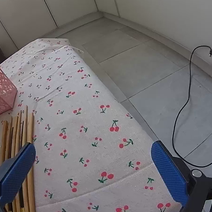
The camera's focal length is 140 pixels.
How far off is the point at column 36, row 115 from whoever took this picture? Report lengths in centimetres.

about 23.8 cm

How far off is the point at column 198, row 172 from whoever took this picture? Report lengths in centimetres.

about 6.8 cm

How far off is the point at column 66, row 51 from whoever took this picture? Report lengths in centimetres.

about 36.3 cm

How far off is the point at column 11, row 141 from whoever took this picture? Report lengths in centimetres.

about 21.6 cm

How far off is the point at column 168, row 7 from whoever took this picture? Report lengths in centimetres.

about 45.9 cm

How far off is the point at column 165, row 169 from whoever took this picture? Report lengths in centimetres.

about 8.7 cm

